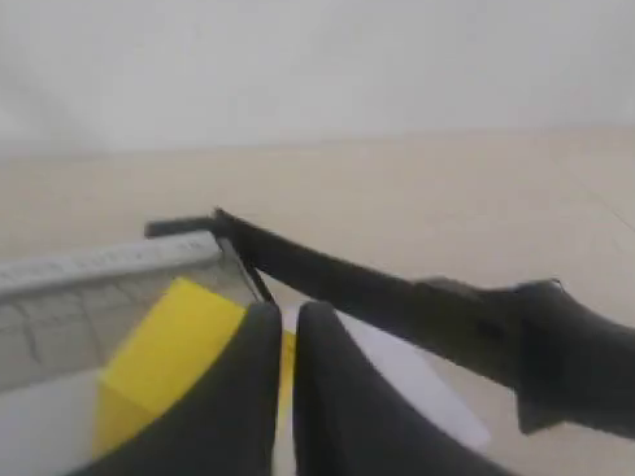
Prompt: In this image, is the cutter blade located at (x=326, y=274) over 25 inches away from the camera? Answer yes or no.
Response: No

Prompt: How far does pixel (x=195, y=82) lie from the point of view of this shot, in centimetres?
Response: Approximately 46.4 centimetres.

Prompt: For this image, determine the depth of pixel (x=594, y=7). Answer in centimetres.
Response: Estimated at 59.2 centimetres.

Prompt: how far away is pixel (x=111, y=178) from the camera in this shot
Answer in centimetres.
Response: Maybe 48.2 centimetres.

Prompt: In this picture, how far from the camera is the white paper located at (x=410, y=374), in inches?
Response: The depth is 15.7 inches.

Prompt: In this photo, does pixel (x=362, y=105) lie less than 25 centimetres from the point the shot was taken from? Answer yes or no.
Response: No

